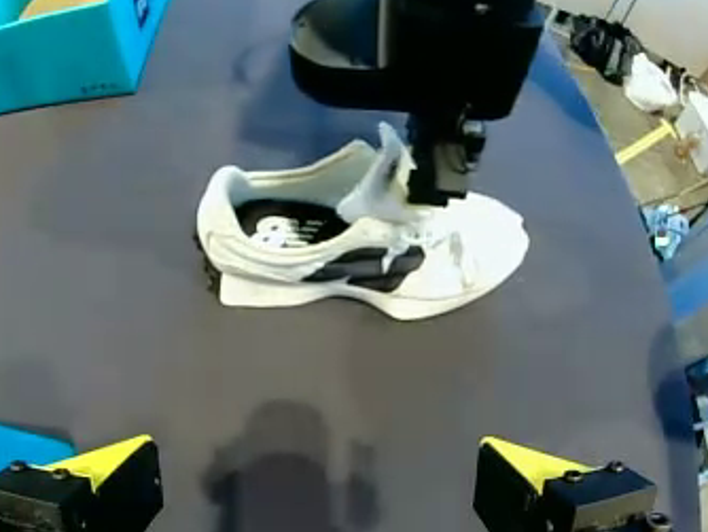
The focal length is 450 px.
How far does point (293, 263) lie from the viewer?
322 mm

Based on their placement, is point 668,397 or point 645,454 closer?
point 645,454

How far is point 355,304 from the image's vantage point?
0.397 metres

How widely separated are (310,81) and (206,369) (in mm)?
253

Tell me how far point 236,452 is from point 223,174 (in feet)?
0.704

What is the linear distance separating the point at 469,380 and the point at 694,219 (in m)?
1.195

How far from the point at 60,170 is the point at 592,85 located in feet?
7.672

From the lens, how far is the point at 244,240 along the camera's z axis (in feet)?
1.037

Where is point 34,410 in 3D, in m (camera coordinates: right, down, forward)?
(-0.279, 0.127, 0.307)

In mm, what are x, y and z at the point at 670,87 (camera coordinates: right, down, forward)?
(1788, -991, 1898)

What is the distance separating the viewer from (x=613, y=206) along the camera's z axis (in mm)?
505

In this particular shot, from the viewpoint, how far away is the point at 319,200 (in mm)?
372

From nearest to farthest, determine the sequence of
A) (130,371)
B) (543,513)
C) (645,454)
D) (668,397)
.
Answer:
(543,513)
(130,371)
(645,454)
(668,397)

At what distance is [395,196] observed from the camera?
30.2 cm

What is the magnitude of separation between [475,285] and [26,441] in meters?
0.377

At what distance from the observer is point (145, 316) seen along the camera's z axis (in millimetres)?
363

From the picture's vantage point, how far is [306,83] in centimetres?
20.3

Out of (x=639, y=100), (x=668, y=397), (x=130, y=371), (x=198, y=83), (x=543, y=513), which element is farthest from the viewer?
(x=639, y=100)

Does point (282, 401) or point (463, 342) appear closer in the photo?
point (282, 401)

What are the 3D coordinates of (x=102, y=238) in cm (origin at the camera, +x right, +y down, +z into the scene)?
(-24.4, -2.8, 38.9)

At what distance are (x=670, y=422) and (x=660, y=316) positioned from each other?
12.6 centimetres

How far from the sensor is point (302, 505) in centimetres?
31.5

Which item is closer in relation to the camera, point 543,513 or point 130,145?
point 543,513
